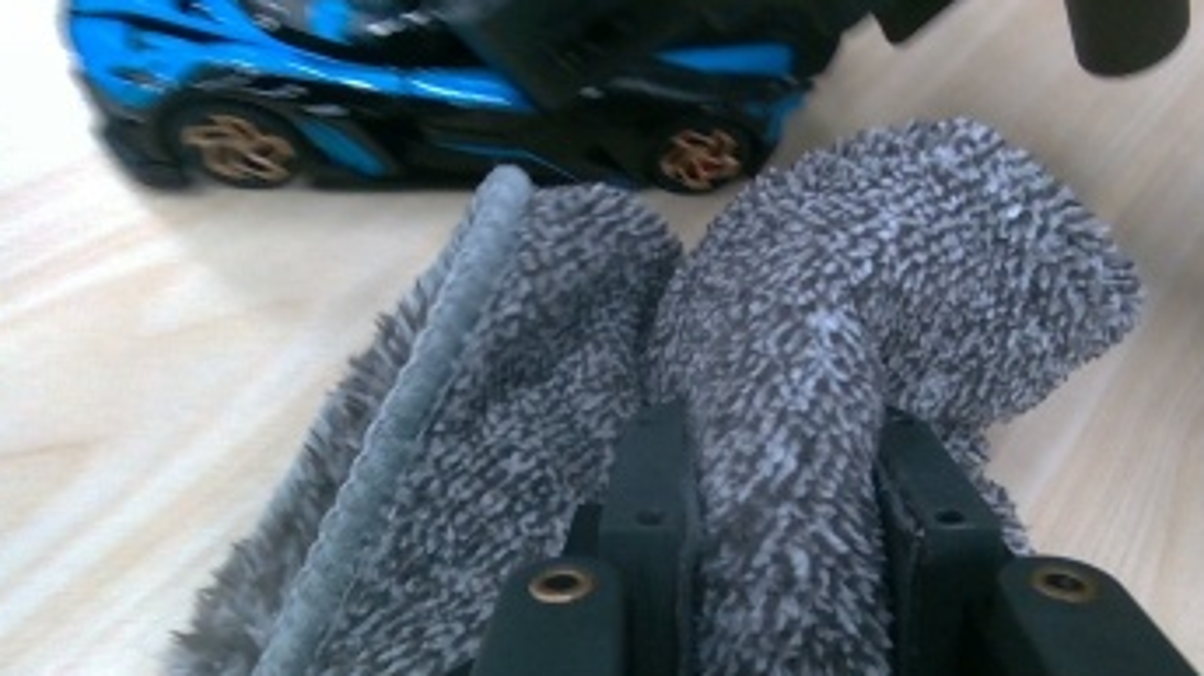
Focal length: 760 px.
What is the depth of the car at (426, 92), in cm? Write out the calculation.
Real size: about 13.4 cm
Endpoints: (88, 90), (802, 96)
Size in the image = sqrt((802 - 88)^2 + (96 - 90)^2) = 714 px
Depth = focal length * real size / size in the image = 760 * 13.4 / 714 = 14.3 cm
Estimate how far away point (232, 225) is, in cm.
14.8
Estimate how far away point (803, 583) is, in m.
0.07
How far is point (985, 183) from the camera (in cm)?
9.1
